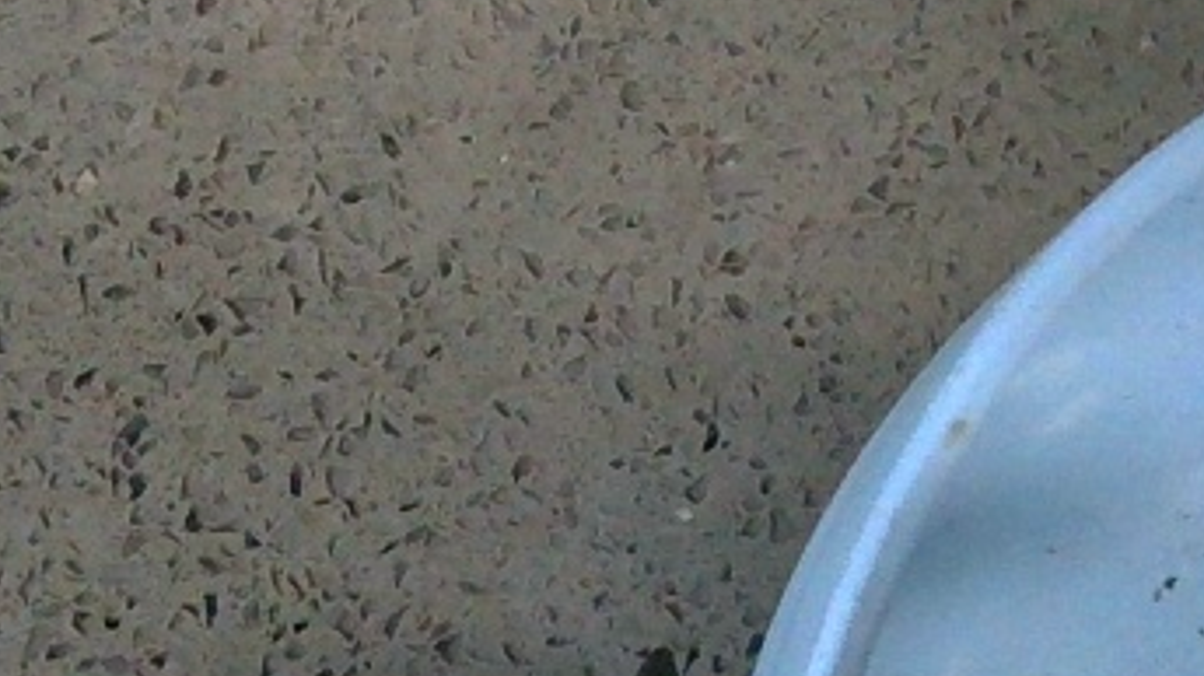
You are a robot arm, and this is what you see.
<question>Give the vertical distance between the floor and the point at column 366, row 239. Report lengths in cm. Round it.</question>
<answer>0 cm.</answer>
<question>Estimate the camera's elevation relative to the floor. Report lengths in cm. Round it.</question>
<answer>14 cm.</answer>
